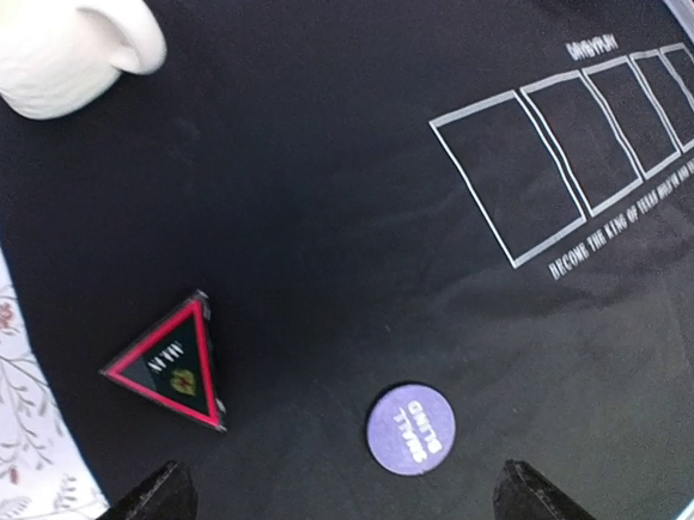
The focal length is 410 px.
Input: Are the gripper fingertips closer than 2.1 inches to the purple disc?
Output: No.
Input: In the camera's picture, would you move the gripper up or down to point at the cream mug? Reply in plain English.
Output: In my own camera frame, to point at the cream mug I have to go up.
Input: Camera distance of the cream mug? Reply in plain English.
Output: The photo places the cream mug at a depth of 5.7 inches.
Input: how far from the red-edged black triangle are the gripper tips right now
Reply in plain English.
Output: Distance from the fingertips to the red-edged black triangle: 4.7 inches.
Input: What's the horizontal offset of the cream mug from the tool tip in this view? Reply in plain English.
Output: The left/right displacement of the cream mug relative to the tool tip is 5.8 inches to the left.
